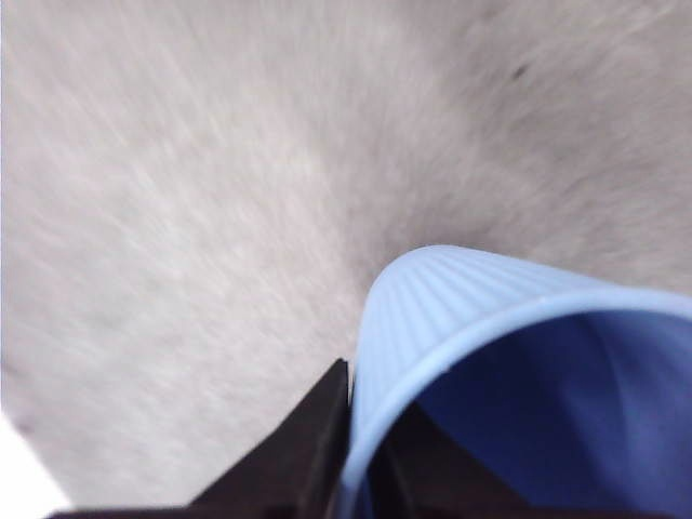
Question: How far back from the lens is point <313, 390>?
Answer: Approx. 104 millimetres

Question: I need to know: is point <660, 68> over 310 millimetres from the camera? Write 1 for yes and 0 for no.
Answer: 0

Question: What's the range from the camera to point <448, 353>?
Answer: Approx. 80 millimetres

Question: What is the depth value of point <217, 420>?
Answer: Approx. 204 millimetres

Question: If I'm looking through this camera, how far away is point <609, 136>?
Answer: Approx. 189 millimetres

